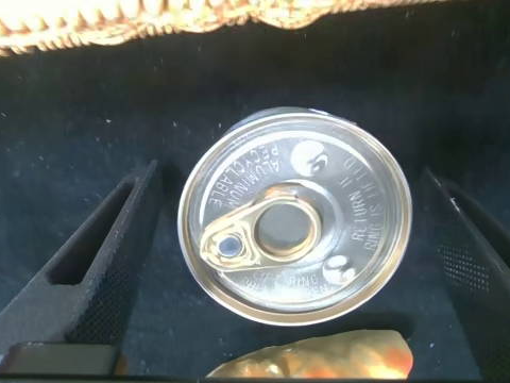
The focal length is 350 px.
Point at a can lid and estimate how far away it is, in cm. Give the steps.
Position in the image: (295, 230)
Edges: (215, 298), (374, 140)
Span in pixels = sqrt((374 - 215)^2 + (298 - 140)^2) = 224 px
Actual span: about 6.6 cm
Distance = focal length * actual span / span in pixels = 350 * 6.6 / 224 = 10.3 cm
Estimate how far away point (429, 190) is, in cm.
11.7
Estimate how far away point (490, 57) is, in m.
0.114
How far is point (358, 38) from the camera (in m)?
0.112
